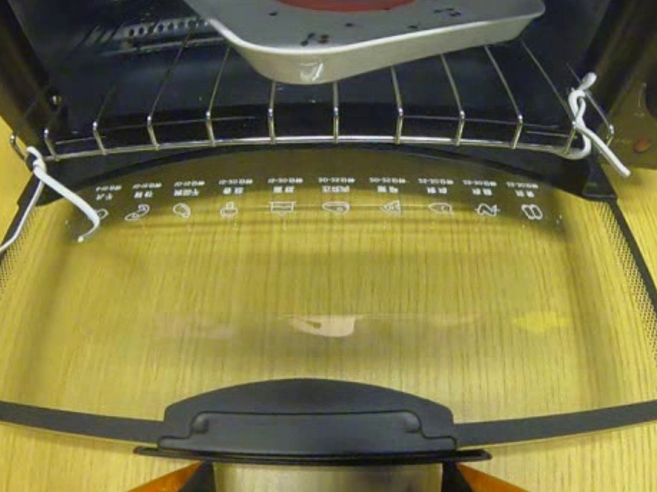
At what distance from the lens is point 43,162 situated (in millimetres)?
184

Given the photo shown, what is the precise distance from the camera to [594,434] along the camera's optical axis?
0.14m

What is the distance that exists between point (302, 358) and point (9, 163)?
24.2 cm

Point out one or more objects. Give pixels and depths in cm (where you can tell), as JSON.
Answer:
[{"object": "single door handle", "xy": [307, 425], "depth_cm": 10.8}, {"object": "toaster oven", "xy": [324, 20]}, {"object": "wire rack", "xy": [295, 113]}]

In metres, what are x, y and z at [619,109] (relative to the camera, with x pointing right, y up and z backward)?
(0.128, 0.073, -0.167)

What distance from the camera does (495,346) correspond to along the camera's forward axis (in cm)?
16.4

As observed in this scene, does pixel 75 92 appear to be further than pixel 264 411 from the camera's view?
Yes

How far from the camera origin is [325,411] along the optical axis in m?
0.11

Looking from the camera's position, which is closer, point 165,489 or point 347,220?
point 165,489

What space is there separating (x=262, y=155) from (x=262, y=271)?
8.0 centimetres

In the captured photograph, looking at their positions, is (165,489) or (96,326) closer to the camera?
(165,489)

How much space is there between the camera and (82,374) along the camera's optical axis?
156mm

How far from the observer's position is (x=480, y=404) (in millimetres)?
149

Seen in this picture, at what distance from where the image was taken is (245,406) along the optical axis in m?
0.11

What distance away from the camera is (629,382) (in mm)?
150

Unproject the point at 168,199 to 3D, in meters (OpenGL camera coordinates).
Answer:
(-0.078, 0.027, -0.214)

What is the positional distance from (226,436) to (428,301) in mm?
101

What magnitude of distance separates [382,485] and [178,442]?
7.2cm
